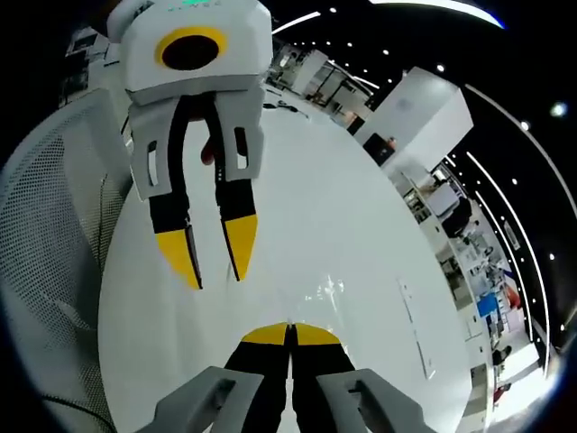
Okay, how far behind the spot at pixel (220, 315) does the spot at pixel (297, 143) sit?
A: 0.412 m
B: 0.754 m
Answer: A
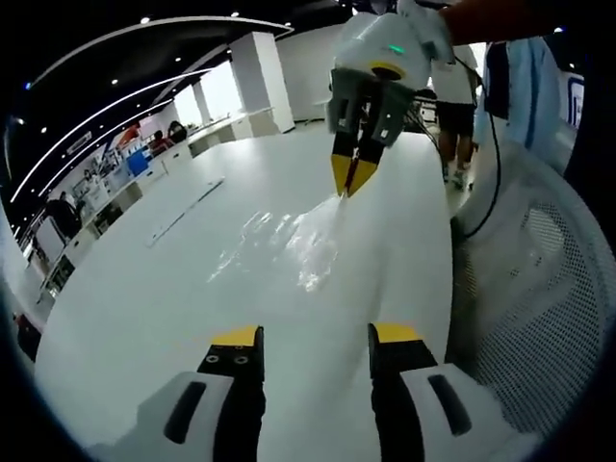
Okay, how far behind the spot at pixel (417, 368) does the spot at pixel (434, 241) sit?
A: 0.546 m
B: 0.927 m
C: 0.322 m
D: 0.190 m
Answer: D
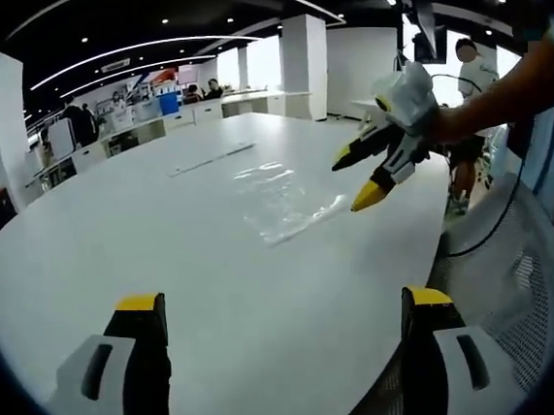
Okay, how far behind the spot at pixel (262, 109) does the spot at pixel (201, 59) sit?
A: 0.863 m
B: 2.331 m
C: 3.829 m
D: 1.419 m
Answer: B
